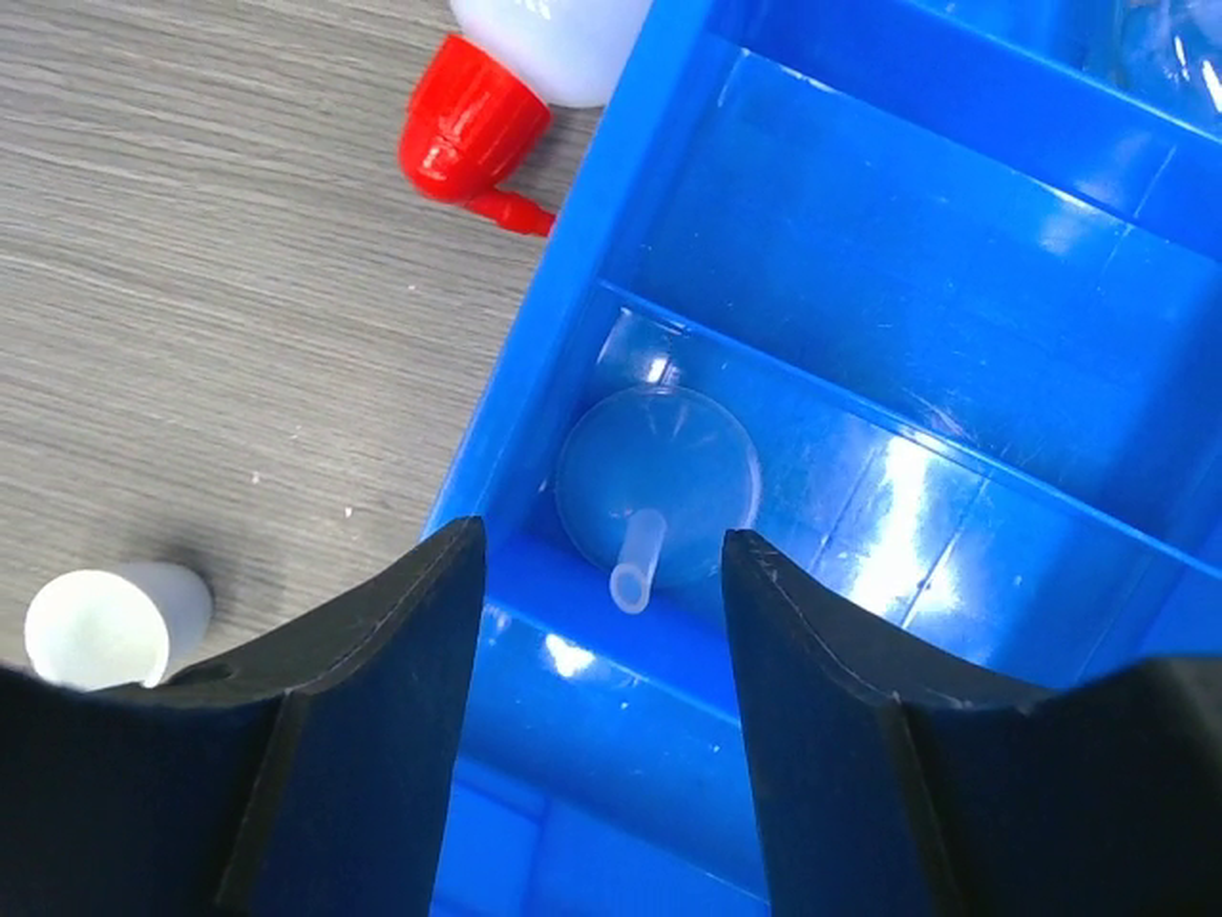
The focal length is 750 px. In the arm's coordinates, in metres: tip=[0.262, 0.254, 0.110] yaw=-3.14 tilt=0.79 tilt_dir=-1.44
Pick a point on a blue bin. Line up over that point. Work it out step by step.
Blue bin: at (556, 316)
Where the gripper would land: (641, 490)
Offset right in the image ≈ -0.010 m
Offset up in the image ≈ 0.046 m
Image right, in the arm's axes = (cos(yaw), sin(yaw)) = (cos(-3.14), sin(-3.14)) = (-1.000, -0.002)
Image up, in the arm's axes = (-sin(yaw), cos(yaw)) = (0.002, -1.000)
Move = offset right * image right + offset up * image up = -0.010 * (-1.000, -0.002) + 0.046 * (0.002, -1.000) = (0.010, -0.046) m
Goal = tip + move = (0.262, 0.254) + (0.010, -0.046) = (0.272, 0.208) m
Distance to move = sqrt(0.010^2 + (-0.046)^2) = 0.047 m
Lined up to begin with (within 0.02 m)? 0.047 >= 0.02, so no
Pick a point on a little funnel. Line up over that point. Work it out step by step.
Little funnel: at (659, 465)
Where the gripper would land: (641, 490)
Offset right in the image ≈ 0.005 m
Offset up in the image ≈ 0.008 m
Image right, in the arm's axes = (cos(yaw), sin(yaw)) = (cos(-3.14), sin(-3.14)) = (-1.000, -0.002)
Image up, in the arm's axes = (-sin(yaw), cos(yaw)) = (0.002, -1.000)
Move = offset right * image right + offset up * image up = 0.005 * (-1.000, -0.002) + 0.008 * (0.002, -1.000) = (-0.005, -0.008) m
Goal = tip + move = (0.262, 0.254) + (-0.005, -0.008) = (0.257, 0.246) m
Distance to move = sqrt((-0.005)^2 + (-0.008)^2) = 0.009 m
Lined up to begin with (within 0.02 m)? 0.009 < 0.02, so yes
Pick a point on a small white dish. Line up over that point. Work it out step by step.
Small white dish: at (115, 616)
Where the gripper would land: (641, 490)
Offset right in the image ≈ -0.169 m
Offset up in the image ≈ -0.044 m
Image right, in the arm's axes = (cos(yaw), sin(yaw)) = (cos(-3.14), sin(-3.14)) = (-1.000, -0.002)
Image up, in the arm's axes = (-sin(yaw), cos(yaw)) = (0.002, -1.000)
Move = offset right * image right + offset up * image up = -0.169 * (-1.000, -0.002) + (-0.044) * (0.002, -1.000) = (0.169, 0.044) m
Goal = tip + move = (0.262, 0.254) + (0.169, 0.044) = (0.431, 0.298) m
Distance to move = sqrt(0.169^2 + 0.044^2) = 0.175 m
Lined up to begin with (within 0.02 m)? 0.175 >= 0.02, so no
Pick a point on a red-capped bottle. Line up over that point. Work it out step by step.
Red-capped bottle: at (501, 92)
Where the gripper would land: (641, 490)
Offset right in the image ≈ -0.034 m
Offset up in the image ≈ 0.106 m
Image right, in the arm's axes = (cos(yaw), sin(yaw)) = (cos(-3.14), sin(-3.14)) = (-1.000, -0.002)
Image up, in the arm's axes = (-sin(yaw), cos(yaw)) = (0.002, -1.000)
Move = offset right * image right + offset up * image up = -0.034 * (-1.000, -0.002) + 0.106 * (0.002, -1.000) = (0.034, -0.106) m
Goal = tip + move = (0.262, 0.254) + (0.034, -0.106) = (0.296, 0.148) m
Distance to move = sqrt(0.034^2 + (-0.106)^2) = 0.111 m
Lined up to begin with (within 0.02 m)? 0.111 >= 0.02, so no
